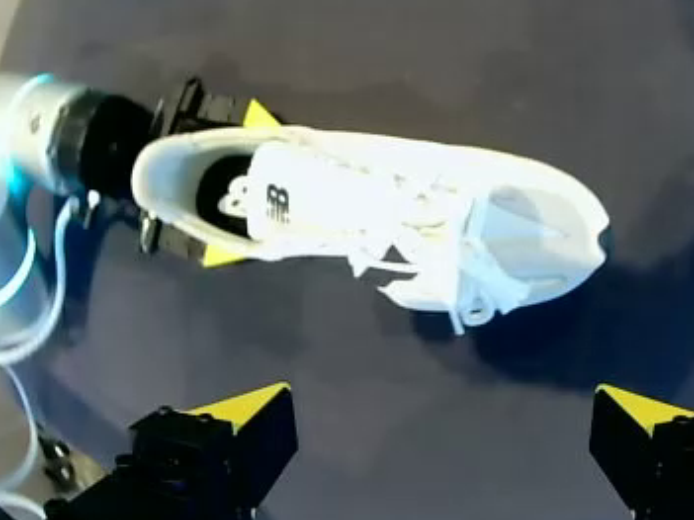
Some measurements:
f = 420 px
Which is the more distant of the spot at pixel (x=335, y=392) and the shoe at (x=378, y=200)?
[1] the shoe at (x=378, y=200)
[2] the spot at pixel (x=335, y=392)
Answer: [2] the spot at pixel (x=335, y=392)
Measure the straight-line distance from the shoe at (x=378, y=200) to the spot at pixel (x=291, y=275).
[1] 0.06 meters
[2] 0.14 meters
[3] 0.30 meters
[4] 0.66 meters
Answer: [2] 0.14 meters
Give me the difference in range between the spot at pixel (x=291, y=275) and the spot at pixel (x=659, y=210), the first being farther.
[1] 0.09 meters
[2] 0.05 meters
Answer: [1] 0.09 meters
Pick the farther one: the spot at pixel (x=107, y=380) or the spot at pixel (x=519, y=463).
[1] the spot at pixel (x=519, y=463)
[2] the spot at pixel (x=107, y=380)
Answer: [2] the spot at pixel (x=107, y=380)
